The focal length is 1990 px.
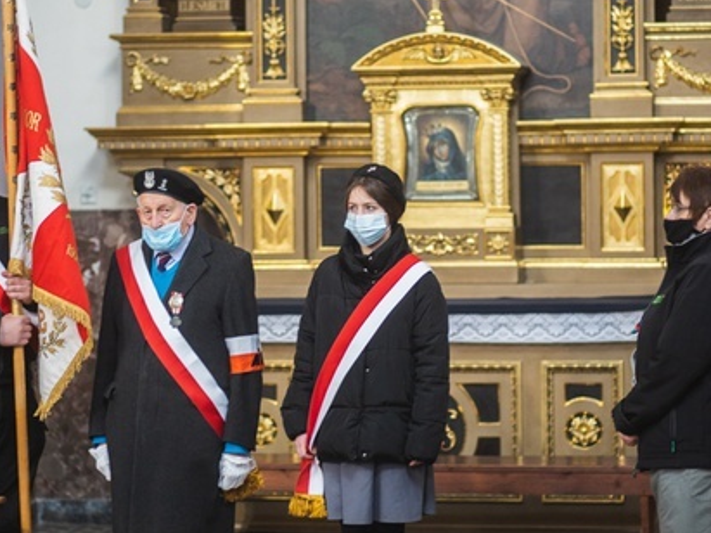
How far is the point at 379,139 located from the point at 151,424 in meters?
3.86

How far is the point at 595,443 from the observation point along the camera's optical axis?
9205 mm

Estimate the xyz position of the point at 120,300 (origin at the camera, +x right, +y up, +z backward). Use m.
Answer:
(-0.75, -0.11, -6.35)

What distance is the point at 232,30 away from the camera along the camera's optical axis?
1018 cm

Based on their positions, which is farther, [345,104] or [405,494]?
[345,104]

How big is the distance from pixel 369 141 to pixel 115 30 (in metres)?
1.53

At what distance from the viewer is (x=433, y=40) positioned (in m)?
9.71

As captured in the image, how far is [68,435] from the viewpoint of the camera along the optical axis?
1039 centimetres

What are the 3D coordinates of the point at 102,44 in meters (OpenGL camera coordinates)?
(-1.33, 1.17, -10.43)

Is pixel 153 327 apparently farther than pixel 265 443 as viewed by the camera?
No

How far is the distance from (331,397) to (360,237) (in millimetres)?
523

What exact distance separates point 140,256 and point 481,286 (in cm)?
350

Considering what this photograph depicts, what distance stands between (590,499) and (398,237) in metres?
2.83

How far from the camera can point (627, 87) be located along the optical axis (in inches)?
383

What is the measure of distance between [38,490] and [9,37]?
4.35 m

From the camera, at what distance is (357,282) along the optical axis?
21.2ft

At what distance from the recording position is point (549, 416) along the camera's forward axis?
9224 millimetres

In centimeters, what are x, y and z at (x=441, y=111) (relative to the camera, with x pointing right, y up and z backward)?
(42, 76, -979)

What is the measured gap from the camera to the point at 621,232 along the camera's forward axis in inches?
385

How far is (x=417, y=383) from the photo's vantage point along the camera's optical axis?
639cm
